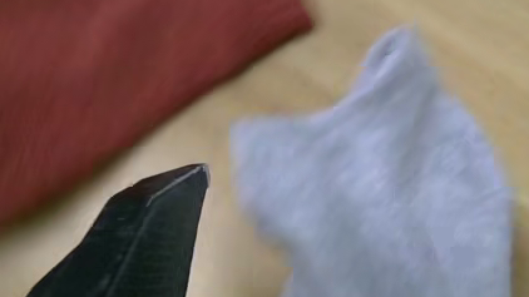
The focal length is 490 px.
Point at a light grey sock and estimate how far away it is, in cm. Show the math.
Location: (381, 192)
Edges: (258, 228), (510, 228)
Size in pixels = 510 - 258 = 252 px
Physical size ~ 7.0 cm
Distance = focal length * physical size / size in pixels = 490 * 7.0 / 252 = 13.6 cm
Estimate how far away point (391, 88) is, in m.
0.15
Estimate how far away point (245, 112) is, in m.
0.15
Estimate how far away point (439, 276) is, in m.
0.13
